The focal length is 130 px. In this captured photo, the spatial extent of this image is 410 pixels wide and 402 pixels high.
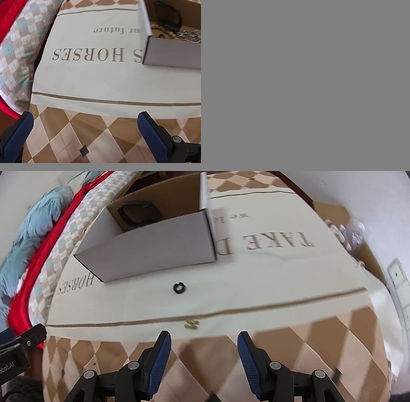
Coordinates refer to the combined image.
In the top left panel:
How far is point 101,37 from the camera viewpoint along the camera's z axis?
0.826 ft

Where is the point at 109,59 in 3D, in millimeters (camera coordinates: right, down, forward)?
(17, -39, 228)

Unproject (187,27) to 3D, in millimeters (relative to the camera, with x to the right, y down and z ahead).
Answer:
(213, -123, 232)

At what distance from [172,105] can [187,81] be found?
56 mm

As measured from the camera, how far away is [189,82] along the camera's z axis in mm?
188

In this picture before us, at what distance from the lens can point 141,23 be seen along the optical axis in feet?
0.65

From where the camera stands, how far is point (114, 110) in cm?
19.2

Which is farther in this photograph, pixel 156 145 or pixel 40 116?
pixel 40 116

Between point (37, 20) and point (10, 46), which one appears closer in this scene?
point (10, 46)

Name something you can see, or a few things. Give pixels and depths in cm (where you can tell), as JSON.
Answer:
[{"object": "white cardboard box", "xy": [185, 57], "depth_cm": 17.1}, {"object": "bead bracelet", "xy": [171, 34]}, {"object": "silver chain", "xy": [189, 36]}, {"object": "dark band", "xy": [166, 15]}]

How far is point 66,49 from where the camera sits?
253mm

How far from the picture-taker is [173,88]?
7.47 inches

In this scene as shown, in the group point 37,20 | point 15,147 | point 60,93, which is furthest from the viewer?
point 37,20

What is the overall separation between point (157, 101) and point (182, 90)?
52 mm

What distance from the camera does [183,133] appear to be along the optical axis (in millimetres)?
159

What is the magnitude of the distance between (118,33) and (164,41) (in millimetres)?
119

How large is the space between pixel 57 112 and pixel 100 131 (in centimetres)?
7.9

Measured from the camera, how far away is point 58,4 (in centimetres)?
40.3
